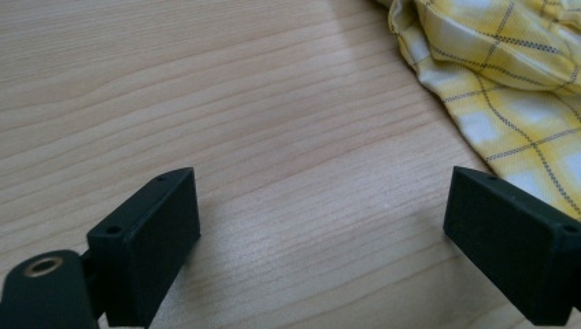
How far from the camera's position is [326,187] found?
0.109 m

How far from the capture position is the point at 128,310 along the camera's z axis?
61 mm

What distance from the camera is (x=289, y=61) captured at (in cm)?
13.9

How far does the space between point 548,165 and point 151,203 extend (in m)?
0.136

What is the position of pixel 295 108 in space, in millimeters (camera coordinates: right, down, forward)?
(2, -24, 126)

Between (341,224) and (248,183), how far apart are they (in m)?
0.036

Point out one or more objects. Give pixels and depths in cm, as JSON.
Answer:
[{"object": "shirt", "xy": [500, 76], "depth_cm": 12.1}]

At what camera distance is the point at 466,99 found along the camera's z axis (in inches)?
4.81

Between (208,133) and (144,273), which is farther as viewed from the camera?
(208,133)

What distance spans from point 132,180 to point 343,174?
0.078 m

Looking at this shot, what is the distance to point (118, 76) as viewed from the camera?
13.3 centimetres

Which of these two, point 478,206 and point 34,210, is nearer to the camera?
point 478,206

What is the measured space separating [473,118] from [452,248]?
55mm

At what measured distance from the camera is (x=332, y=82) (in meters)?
0.133

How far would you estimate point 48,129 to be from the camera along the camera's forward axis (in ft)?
0.391

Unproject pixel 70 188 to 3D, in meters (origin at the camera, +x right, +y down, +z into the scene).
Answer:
(-0.080, 0.009, 0.108)

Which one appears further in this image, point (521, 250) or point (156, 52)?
point (156, 52)

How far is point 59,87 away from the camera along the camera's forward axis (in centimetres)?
13.0
